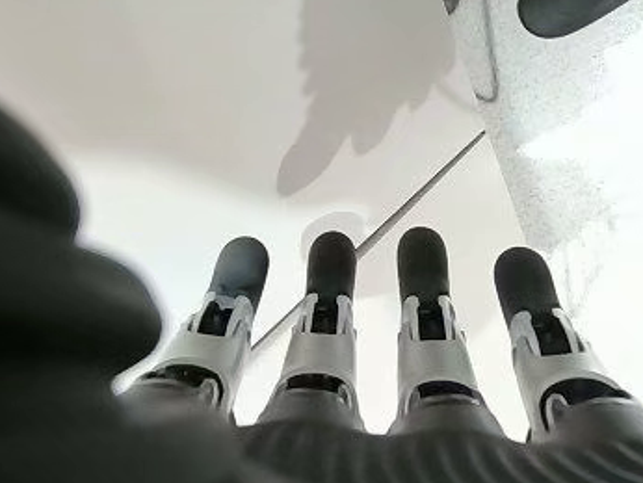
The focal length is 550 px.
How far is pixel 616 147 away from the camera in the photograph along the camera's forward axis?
0.55 m

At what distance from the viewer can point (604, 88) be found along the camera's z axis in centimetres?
54.0

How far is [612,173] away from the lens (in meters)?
0.56

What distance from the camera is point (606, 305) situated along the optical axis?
0.61 meters

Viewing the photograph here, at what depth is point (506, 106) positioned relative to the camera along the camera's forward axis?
59.4 centimetres

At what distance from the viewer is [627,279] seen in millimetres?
588
